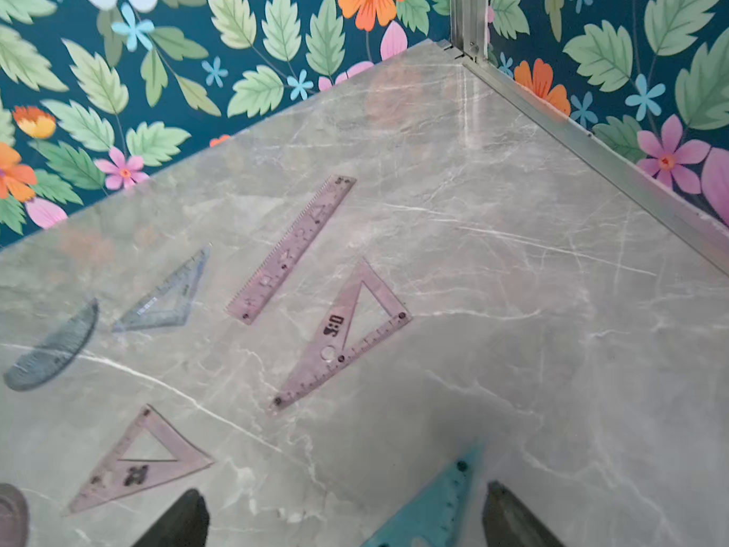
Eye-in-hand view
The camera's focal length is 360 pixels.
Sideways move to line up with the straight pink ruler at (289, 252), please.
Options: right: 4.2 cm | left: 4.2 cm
left: 4.2 cm
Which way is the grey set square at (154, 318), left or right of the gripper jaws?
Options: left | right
left
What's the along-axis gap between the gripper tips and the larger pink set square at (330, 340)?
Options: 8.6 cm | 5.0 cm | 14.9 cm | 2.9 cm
14.9 cm
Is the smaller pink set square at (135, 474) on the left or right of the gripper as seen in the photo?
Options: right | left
left
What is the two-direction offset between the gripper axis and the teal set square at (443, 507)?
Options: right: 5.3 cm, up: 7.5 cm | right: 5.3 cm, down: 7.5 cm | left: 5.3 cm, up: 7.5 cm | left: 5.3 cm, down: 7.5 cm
right: 5.3 cm, down: 7.5 cm
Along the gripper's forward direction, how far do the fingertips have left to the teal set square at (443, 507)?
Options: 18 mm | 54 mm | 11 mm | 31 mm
54 mm
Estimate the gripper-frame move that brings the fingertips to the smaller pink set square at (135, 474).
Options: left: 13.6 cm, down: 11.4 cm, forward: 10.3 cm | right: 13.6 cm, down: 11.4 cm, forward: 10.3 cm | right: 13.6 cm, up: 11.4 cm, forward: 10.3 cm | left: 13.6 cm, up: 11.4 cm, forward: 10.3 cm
left: 13.6 cm, down: 11.4 cm, forward: 10.3 cm
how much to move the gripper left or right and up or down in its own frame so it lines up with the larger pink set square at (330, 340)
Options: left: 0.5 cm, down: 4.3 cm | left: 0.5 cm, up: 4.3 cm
left: 0.5 cm, down: 4.3 cm
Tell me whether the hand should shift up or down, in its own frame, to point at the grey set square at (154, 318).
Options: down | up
down
